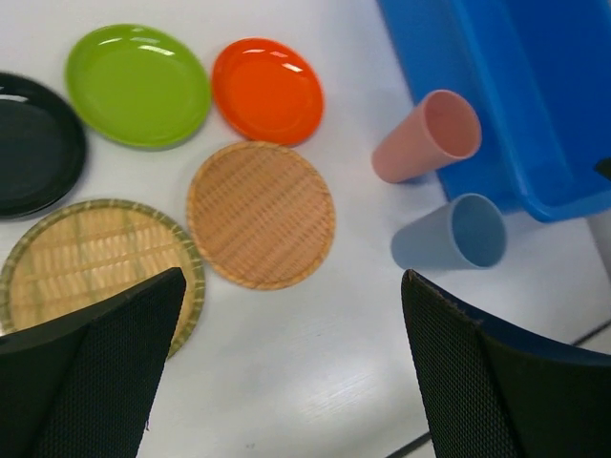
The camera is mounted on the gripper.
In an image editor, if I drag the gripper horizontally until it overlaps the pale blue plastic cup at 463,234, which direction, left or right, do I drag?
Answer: right
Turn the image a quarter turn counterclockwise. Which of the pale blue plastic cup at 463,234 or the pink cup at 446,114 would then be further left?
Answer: the pink cup
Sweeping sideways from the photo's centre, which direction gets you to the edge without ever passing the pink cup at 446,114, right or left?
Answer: left
